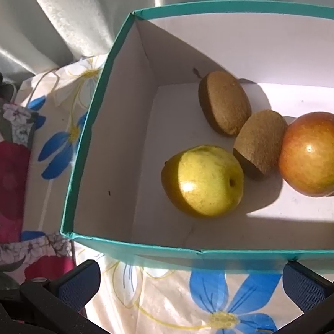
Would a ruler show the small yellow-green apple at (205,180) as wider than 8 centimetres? no
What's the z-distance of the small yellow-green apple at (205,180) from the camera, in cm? 20.4 centimetres
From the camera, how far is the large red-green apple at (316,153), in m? 0.191 metres
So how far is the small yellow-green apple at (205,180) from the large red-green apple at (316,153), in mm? 83 millimetres
